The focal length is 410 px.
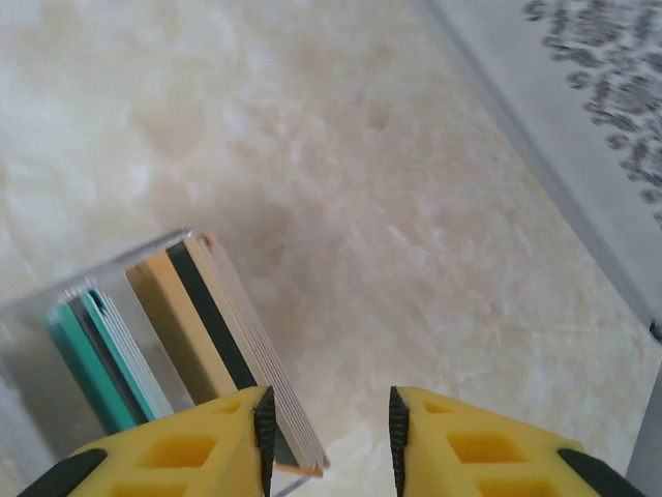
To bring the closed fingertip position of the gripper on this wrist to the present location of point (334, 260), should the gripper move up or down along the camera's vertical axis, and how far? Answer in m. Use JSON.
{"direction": "up", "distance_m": 0.031}

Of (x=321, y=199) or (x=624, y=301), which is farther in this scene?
(x=624, y=301)

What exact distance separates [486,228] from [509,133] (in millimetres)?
82

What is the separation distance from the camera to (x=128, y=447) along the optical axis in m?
0.065

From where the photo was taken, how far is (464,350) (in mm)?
276

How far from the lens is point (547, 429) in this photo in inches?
12.20

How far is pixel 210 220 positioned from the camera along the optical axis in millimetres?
203

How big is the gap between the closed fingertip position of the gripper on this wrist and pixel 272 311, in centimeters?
12.5

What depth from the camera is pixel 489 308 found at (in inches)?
11.43

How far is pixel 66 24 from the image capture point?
0.589 feet

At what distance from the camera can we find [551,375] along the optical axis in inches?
12.48

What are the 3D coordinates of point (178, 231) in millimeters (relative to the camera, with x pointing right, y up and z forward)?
(-73, 10, 195)

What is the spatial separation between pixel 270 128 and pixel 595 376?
335 mm

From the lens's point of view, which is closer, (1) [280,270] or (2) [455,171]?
(1) [280,270]

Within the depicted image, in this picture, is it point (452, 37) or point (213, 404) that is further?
point (452, 37)

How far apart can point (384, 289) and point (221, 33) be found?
16.8 cm

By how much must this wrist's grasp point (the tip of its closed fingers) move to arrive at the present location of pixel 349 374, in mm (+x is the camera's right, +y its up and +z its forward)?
(10, -34, 139)

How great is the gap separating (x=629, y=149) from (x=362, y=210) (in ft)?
0.723

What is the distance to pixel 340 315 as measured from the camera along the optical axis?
0.765ft

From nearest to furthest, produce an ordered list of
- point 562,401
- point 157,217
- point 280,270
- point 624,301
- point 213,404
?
point 213,404 → point 157,217 → point 280,270 → point 562,401 → point 624,301

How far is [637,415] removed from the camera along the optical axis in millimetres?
371

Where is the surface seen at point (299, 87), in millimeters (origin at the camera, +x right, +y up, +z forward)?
(-18, 94, 232)

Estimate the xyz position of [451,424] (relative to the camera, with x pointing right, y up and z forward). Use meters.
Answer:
(0.021, -0.030, 0.072)

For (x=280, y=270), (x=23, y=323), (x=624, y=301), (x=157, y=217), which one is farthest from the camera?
(x=624, y=301)

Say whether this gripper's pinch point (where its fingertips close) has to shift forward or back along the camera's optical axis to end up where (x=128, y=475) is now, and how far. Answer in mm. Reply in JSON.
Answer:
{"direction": "back", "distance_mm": 35}

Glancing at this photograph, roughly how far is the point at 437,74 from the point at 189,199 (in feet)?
0.636

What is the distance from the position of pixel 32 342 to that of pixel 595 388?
0.398 metres
